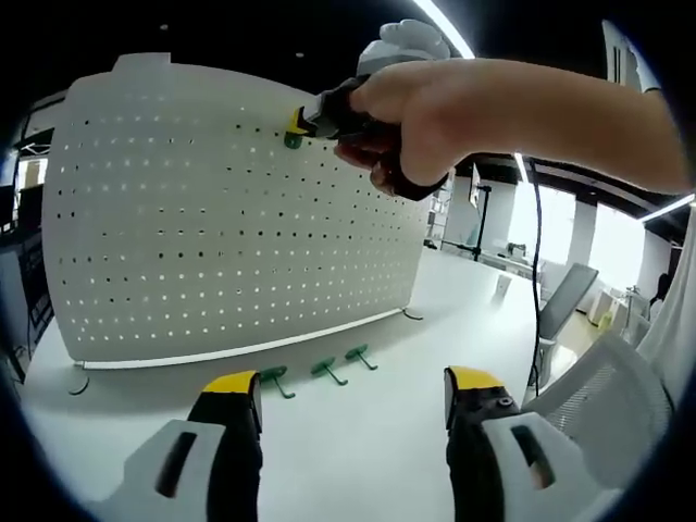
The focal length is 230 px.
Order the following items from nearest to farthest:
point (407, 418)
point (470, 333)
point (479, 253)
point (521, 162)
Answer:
point (407, 418) → point (470, 333) → point (479, 253) → point (521, 162)

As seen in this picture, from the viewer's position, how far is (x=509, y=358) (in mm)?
384

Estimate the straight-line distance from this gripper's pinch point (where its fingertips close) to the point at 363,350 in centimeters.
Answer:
25.7

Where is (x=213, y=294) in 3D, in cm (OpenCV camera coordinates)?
(-17.4, 3.6, 25.4)

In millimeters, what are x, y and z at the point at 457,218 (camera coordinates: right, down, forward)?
(2487, -1122, 4903)

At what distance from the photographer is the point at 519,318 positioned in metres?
0.62

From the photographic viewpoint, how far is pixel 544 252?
12.335 ft

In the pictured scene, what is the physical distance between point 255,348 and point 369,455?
0.742ft

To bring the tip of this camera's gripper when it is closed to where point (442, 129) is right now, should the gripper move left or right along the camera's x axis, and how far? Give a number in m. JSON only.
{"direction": "right", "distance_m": 0.047}

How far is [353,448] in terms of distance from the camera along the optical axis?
18.5 cm

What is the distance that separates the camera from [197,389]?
0.20 meters

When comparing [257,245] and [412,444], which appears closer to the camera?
[412,444]

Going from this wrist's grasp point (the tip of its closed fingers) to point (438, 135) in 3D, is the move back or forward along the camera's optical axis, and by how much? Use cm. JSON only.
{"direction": "back", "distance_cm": 2.8}

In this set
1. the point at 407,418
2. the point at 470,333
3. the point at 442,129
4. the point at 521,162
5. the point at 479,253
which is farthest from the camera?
the point at 521,162

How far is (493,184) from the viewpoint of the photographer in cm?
443.0

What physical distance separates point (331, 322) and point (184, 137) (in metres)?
0.37

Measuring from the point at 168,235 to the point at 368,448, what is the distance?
0.32m

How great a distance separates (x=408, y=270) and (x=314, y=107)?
42.9cm

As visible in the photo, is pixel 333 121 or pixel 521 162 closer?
pixel 333 121

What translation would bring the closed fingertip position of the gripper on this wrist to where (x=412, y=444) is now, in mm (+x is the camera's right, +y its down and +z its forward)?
(72, 150, 70)

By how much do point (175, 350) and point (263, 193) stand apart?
0.24 metres

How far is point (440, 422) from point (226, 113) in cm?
45.7

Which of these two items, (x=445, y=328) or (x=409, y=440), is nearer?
(x=409, y=440)

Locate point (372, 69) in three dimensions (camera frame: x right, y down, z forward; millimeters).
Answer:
(17, -160, 136)

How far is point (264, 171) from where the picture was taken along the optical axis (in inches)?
9.96

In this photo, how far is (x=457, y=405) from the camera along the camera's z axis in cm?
7.0

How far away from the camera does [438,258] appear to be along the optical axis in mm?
1573
